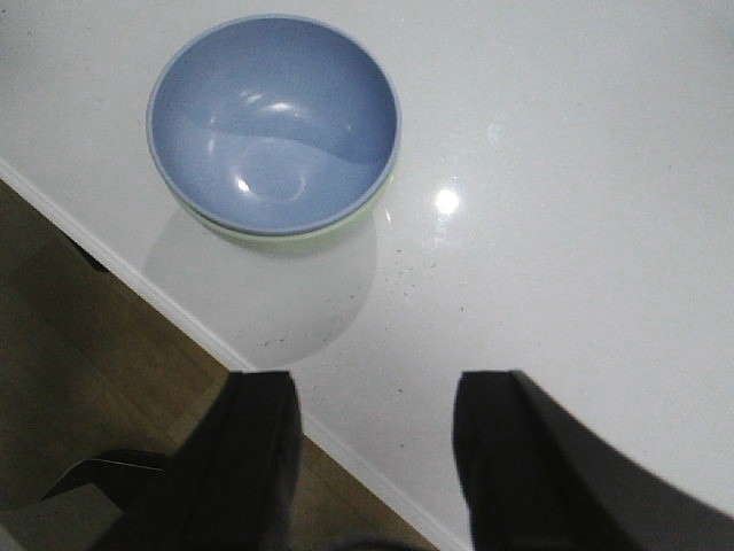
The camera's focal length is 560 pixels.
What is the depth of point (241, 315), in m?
0.330
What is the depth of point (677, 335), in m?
0.329
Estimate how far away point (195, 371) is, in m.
1.162
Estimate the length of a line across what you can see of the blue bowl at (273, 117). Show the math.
Physical size ≈ 13.2 cm
Edges: (147, 126), (398, 126)
Size in pixels = 398 - 147 = 251 px
